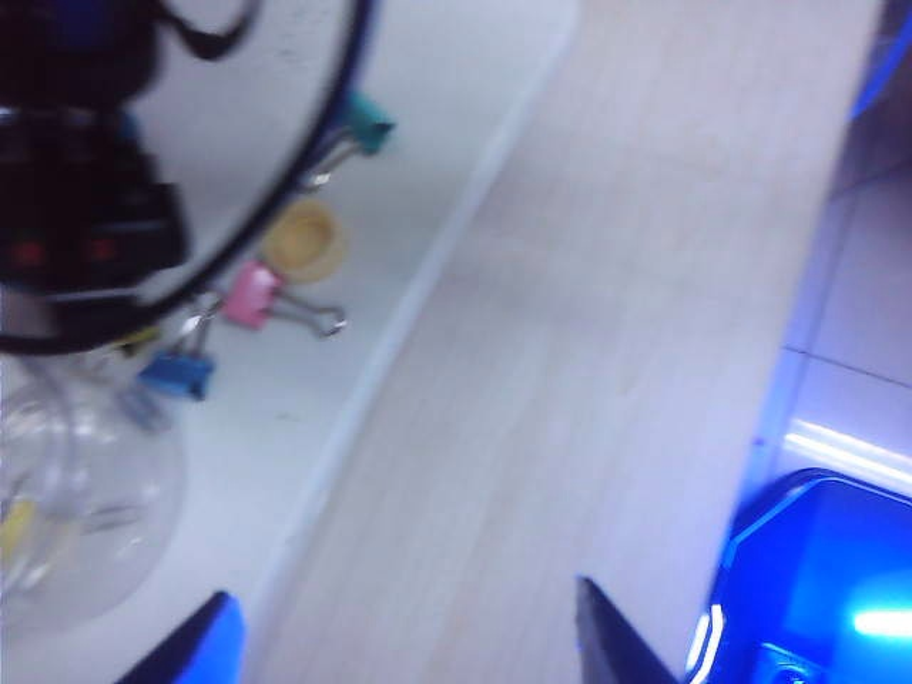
From the end effector fingertips to the pink clip at column 254, row 291 it is 7.9 inches.
